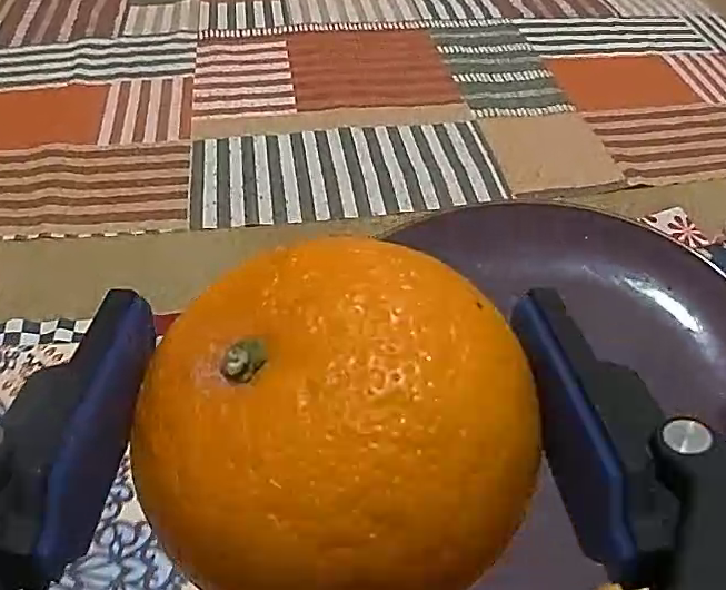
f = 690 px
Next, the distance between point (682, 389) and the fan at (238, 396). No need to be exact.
I don't see any fan in this image.
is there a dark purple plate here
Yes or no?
yes
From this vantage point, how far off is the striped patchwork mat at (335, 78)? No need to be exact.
727 millimeters
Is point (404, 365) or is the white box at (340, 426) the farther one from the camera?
The camera can't see the white box from here.
